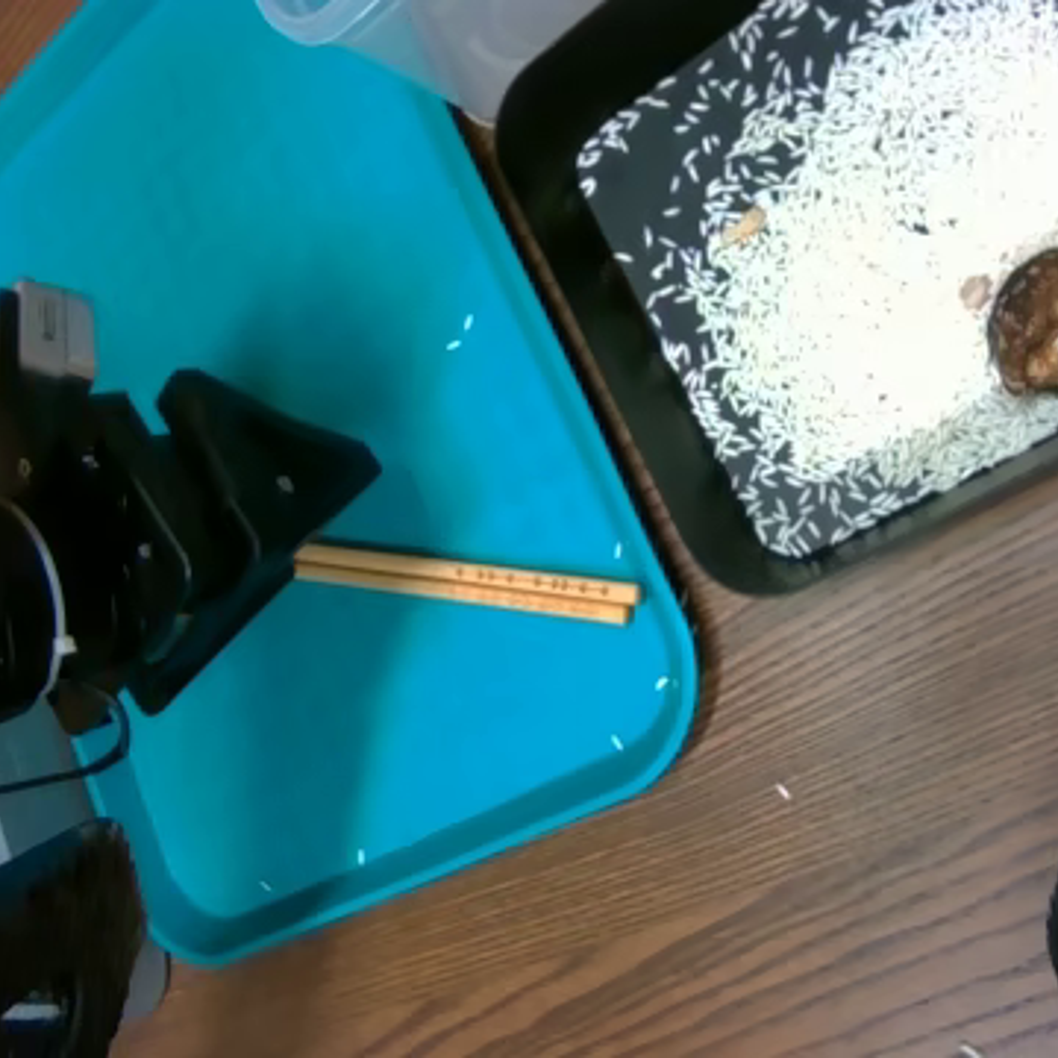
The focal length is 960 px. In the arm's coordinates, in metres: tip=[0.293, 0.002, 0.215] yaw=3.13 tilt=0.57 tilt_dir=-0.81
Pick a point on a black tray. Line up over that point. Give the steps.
Black tray: pixel (589, 57)
Going straight down, the gripper lands at: (889, 617)
Offset right in the image ≈ -0.092 m
Offset up in the image ≈ 0.179 m
Image right, in the arm's axes = (cos(yaw), sin(yaw)) = (cos(3.13), sin(3.13)) = (-1.000, 0.012)
Image up, in the arm's axes = (-sin(yaw), cos(yaw)) = (-0.012, -1.000)
Move = offset right × image right + offset up × image up = -0.092 × (-1.000, 0.012) + 0.179 × (-0.012, -1.000) = (0.090, -0.180) m
Goal = tip + move = (0.293, 0.002) + (0.090, -0.180) = (0.383, -0.178) m
Distance to move = √(0.090² + (-0.180)²) = 0.201 m
Lined up before the move (within 0.02 m)? 0.201 ≥ 0.02, so no
